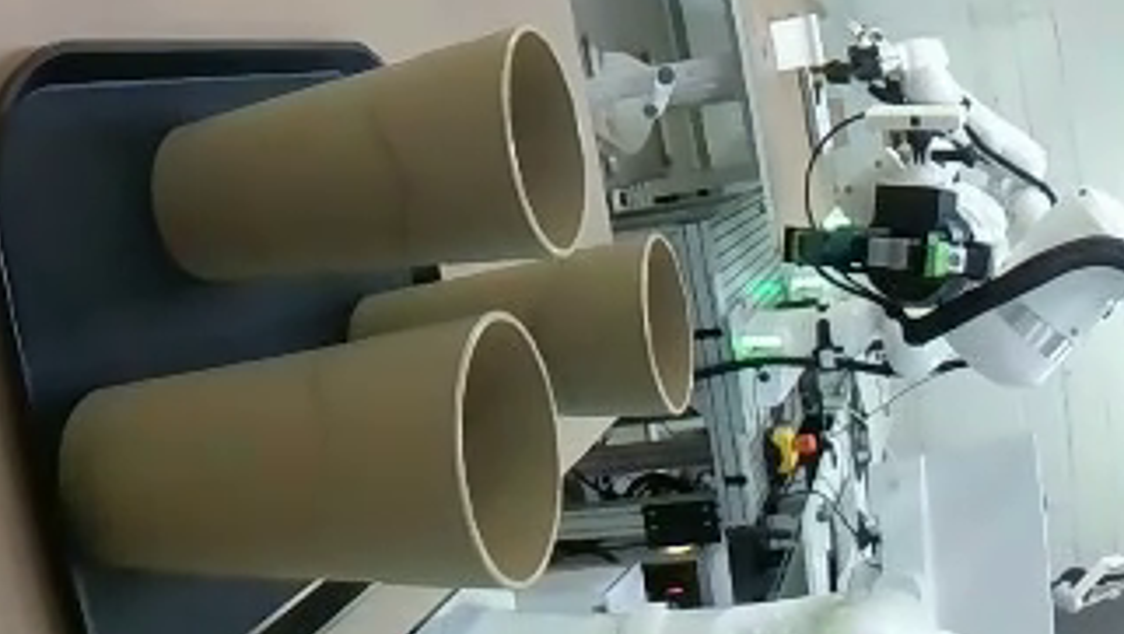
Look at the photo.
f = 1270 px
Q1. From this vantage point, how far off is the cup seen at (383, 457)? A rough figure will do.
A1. 36 cm

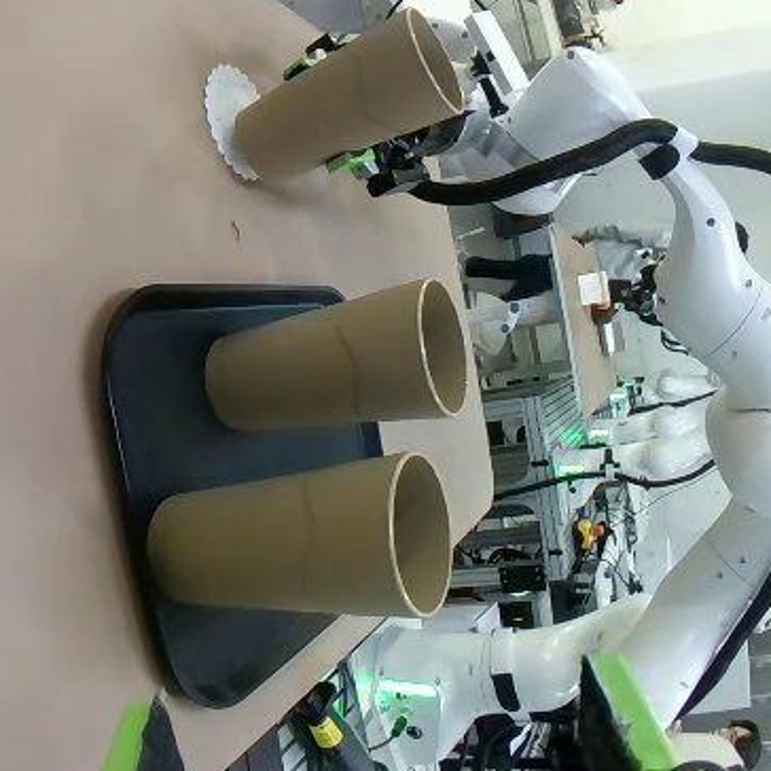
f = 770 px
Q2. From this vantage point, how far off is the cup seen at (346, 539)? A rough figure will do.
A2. 36 cm

